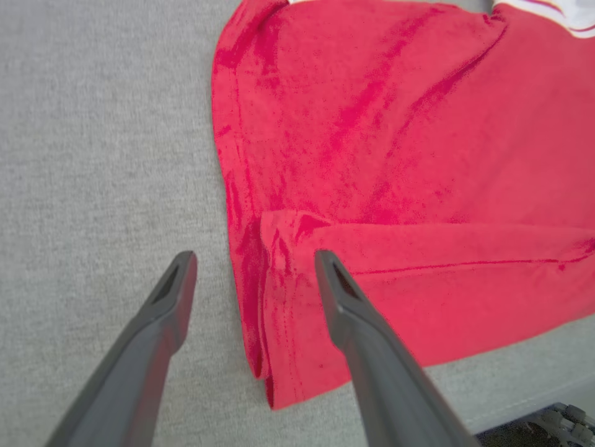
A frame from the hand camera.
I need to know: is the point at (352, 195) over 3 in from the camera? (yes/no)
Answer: Yes.
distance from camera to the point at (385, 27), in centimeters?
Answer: Approx. 20.6 cm.
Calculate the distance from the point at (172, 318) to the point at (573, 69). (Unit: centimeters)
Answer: Approx. 34.2 cm.
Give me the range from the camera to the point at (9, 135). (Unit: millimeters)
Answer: Approx. 138 mm.
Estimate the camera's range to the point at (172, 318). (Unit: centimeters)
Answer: Approx. 7.7 cm.
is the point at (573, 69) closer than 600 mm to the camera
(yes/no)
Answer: Yes.
